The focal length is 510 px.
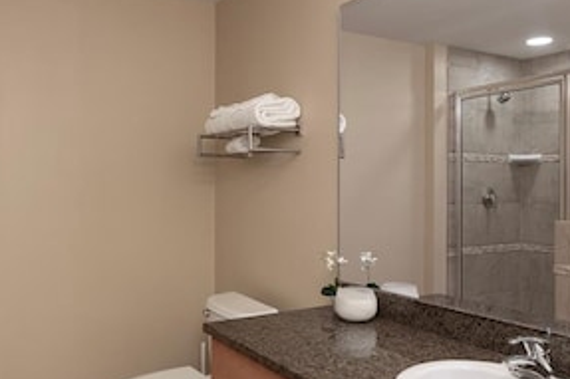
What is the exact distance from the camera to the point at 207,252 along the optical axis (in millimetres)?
2971

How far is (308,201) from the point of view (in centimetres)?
232

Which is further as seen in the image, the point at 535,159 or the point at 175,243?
the point at 175,243

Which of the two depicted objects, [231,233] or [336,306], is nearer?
[336,306]

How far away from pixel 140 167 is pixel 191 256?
60 centimetres

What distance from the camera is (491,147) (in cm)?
170

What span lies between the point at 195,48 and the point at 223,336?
187 centimetres

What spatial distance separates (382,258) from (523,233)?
0.53 metres

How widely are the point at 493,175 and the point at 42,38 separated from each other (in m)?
2.12

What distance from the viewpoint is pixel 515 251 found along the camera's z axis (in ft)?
5.31

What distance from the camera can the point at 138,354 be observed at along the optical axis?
2693 millimetres

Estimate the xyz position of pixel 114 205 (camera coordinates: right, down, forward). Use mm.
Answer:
(-933, 90, 2649)

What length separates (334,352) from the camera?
152 cm

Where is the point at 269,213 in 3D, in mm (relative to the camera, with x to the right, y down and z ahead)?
(-99, 127, 2562)

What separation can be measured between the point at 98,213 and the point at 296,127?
1.14m

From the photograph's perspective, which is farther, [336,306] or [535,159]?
[336,306]

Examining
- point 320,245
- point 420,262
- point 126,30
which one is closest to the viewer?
point 420,262

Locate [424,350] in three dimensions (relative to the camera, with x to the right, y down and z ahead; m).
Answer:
(0.40, 0.49, 1.57)

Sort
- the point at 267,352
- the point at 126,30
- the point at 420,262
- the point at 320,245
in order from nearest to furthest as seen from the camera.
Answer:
1. the point at 267,352
2. the point at 420,262
3. the point at 320,245
4. the point at 126,30

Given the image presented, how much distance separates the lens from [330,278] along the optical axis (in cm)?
220

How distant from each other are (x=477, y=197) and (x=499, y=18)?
0.54 m

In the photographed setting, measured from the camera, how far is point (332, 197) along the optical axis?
2188 mm

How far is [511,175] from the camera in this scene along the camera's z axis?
1.64 m
